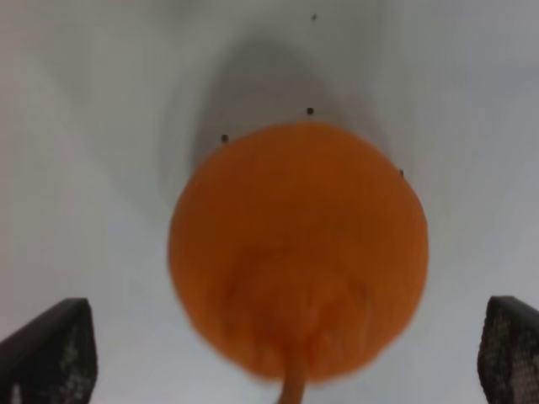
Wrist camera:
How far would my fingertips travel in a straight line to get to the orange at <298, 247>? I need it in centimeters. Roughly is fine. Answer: Approximately 3 centimeters.
